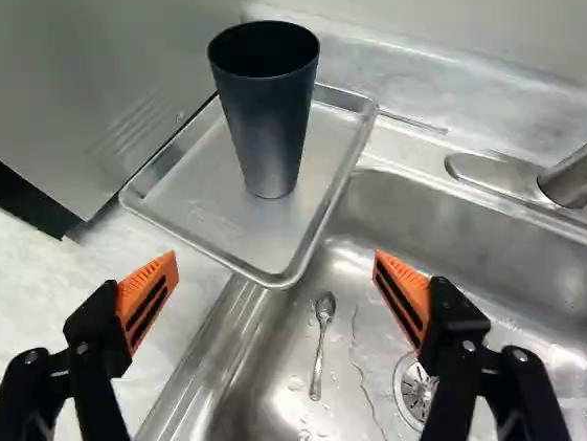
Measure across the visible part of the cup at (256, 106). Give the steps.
Real span ≈ 7.5 cm
Edge pixels: (221, 100), (308, 115)
Span in pixels = √((308 - 221)² + (115 - 100)²) = 88 px
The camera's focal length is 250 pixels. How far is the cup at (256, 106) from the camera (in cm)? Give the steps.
Depth = focal length × real span / span in pixels = 250 × 7.5 / 88 = 21.3 cm
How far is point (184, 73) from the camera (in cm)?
30.8
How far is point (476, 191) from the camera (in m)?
0.319
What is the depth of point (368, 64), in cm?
36.9
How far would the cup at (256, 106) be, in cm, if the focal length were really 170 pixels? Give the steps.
Depth = focal length × real span / span in pixels = 170 × 7.5 / 88 = 14.5 cm
